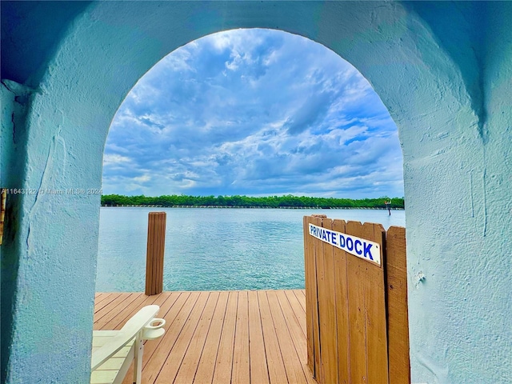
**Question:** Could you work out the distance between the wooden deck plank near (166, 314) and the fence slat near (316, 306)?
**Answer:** Approx. 6.0ft.

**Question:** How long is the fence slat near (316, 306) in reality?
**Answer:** Approx. 4.3ft.

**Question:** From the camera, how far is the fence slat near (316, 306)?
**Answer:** Approx. 7.1ft.

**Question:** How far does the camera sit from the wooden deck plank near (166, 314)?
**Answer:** Approx. 10.0ft.

